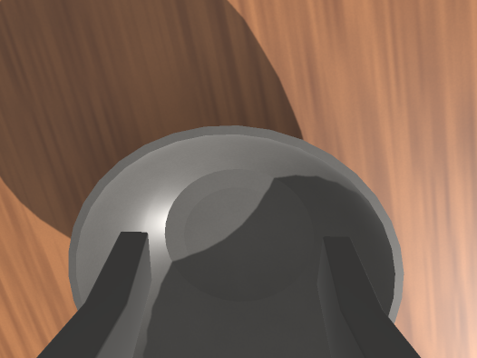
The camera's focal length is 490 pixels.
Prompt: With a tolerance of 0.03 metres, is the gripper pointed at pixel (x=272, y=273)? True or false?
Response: false

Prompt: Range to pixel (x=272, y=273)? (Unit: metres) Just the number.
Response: 0.222

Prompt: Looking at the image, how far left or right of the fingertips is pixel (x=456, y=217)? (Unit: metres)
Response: 0.094 to the right

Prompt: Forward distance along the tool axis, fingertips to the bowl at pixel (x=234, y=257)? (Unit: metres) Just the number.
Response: 0.070

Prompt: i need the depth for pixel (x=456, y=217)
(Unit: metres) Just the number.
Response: 0.211

